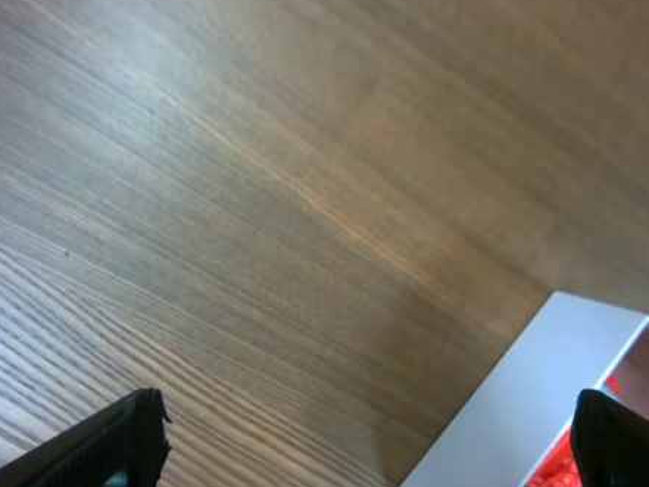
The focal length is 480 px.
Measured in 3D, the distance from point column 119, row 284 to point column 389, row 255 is 0.170 meters.
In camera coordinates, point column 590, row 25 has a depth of 0.328 meters.
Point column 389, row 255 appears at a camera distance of 0.321 meters.
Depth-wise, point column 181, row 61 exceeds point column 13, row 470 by 0.235 meters.
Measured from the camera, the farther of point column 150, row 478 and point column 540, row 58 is point column 540, row 58.
